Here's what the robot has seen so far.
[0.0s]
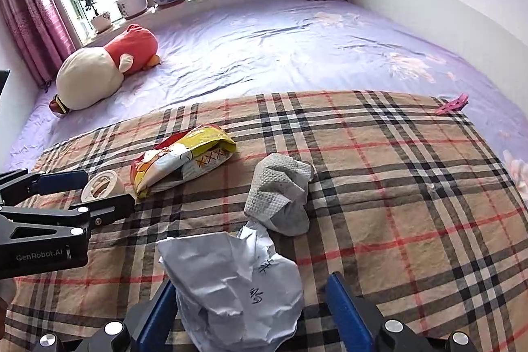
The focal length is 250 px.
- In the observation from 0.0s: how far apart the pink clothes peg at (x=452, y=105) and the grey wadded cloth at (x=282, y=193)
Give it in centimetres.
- 25.6 centimeters.
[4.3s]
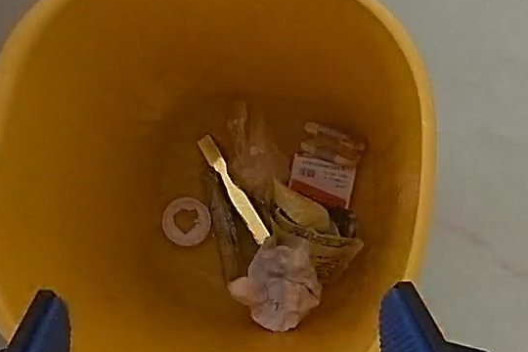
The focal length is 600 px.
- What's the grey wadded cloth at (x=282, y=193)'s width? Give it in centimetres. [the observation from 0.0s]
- 3.3 centimeters.
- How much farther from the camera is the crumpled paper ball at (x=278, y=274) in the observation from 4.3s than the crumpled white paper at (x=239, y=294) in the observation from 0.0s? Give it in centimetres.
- 33.6 centimeters.
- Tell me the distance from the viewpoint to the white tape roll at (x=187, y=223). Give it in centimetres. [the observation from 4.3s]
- 48.9 centimeters.
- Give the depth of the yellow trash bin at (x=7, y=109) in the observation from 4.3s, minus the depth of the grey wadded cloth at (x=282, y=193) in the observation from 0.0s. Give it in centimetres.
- 15.8 centimeters.
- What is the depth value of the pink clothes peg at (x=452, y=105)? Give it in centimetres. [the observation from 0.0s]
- 20.5 centimeters.
